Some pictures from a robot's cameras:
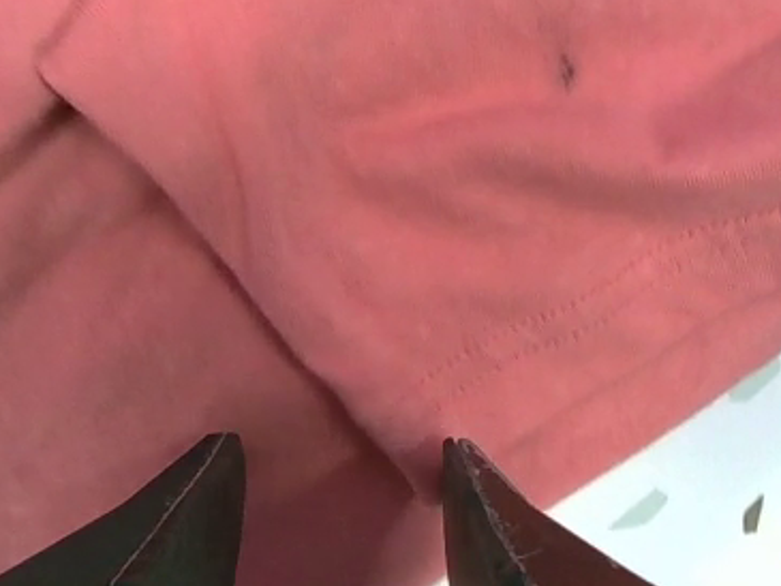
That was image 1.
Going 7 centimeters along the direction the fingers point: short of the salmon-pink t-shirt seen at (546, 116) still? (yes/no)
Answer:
no
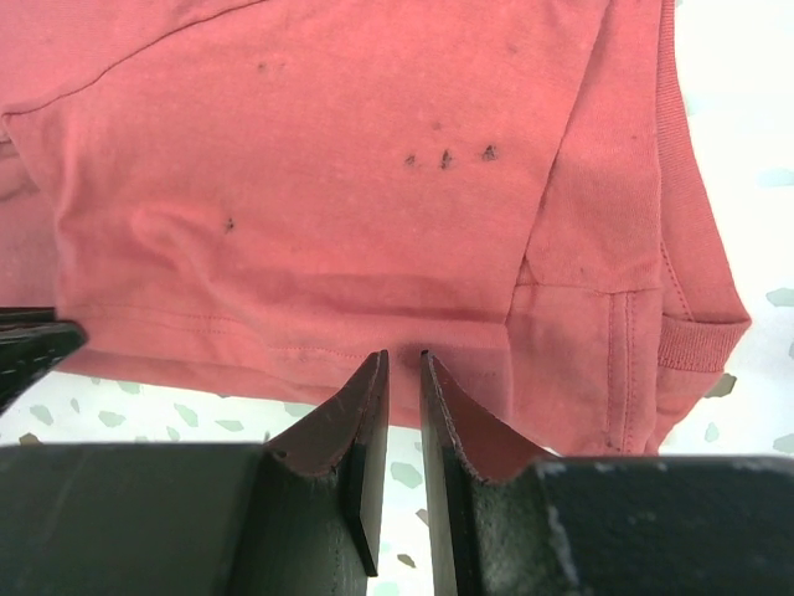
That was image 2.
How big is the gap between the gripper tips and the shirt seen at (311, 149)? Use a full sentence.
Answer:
The gap from the gripper tips to the shirt seen at (311, 149) is around 9.0 centimeters.
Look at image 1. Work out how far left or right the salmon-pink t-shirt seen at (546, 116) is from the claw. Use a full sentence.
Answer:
Laterally, the salmon-pink t-shirt seen at (546, 116) lies away from the gripper tips by 3.7 centimeters to the right.
